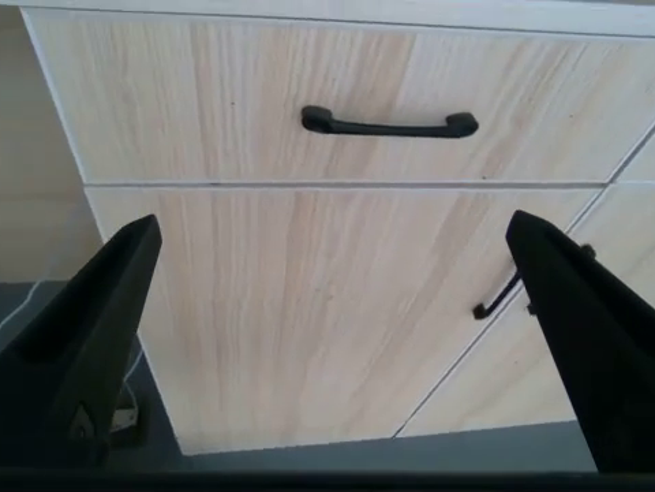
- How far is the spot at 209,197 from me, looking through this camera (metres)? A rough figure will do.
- ~0.39 metres
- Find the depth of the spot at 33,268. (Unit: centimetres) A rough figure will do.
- ~104 centimetres
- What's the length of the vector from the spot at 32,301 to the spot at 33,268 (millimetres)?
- ~86 millimetres
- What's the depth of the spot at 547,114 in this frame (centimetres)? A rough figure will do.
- ~39 centimetres
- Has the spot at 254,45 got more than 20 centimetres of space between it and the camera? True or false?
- True
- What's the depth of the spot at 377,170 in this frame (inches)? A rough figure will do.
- ~16 inches
